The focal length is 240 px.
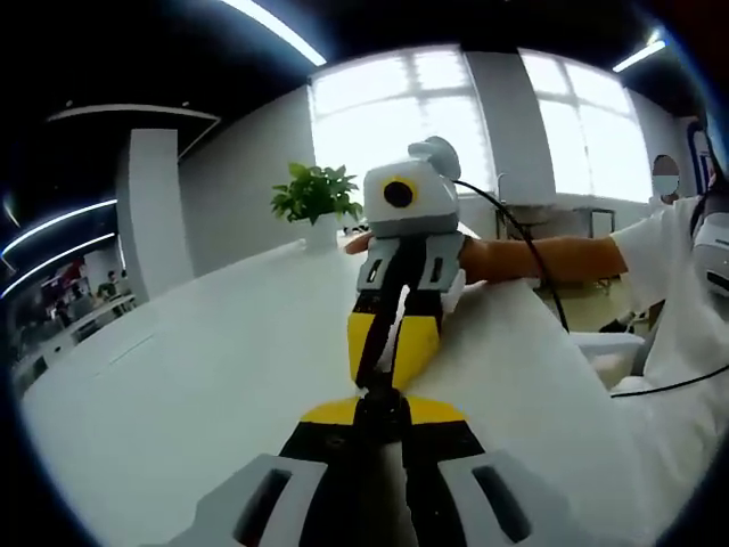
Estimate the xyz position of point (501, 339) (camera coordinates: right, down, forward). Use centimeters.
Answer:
(9.2, 3.8, 15.4)

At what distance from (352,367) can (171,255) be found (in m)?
2.936

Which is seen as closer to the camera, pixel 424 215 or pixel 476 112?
pixel 424 215

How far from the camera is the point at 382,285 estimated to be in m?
0.181

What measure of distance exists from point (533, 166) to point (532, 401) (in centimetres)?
231.1

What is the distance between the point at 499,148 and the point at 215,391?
2314 millimetres

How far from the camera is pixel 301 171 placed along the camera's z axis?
0.884 m

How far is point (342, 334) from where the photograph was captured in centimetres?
20.7

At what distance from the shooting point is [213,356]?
18.8 cm

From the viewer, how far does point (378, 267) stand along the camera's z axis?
7.78 inches

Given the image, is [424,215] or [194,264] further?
[194,264]

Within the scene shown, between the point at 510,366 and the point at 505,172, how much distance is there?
215.8cm

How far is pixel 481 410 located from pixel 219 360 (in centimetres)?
21.1

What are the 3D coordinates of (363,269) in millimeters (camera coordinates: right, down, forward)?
(-8, -14, 201)

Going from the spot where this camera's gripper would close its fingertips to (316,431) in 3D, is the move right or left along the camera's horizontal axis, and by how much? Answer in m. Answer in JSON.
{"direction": "left", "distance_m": 0.018}

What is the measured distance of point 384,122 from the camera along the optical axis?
6.306 ft

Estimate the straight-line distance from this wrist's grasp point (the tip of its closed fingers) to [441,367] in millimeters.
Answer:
47

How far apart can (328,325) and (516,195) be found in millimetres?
2148

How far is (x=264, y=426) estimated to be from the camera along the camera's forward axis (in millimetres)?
107

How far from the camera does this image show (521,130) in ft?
5.001

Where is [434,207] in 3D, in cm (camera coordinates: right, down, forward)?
(4.3, -5.6, 16.2)

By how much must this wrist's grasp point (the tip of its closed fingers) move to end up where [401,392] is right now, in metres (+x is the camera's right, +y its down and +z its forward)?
(0.018, 0.009, 0.002)

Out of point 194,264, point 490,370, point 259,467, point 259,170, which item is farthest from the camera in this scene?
point 194,264

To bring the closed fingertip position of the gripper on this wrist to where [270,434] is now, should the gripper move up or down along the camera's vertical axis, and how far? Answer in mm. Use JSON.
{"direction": "down", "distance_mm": 28}

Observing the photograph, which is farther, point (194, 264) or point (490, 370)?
point (194, 264)

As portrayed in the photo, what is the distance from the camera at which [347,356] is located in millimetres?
171

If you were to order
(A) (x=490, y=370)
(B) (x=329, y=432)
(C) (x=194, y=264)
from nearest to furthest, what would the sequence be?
(B) (x=329, y=432) → (A) (x=490, y=370) → (C) (x=194, y=264)
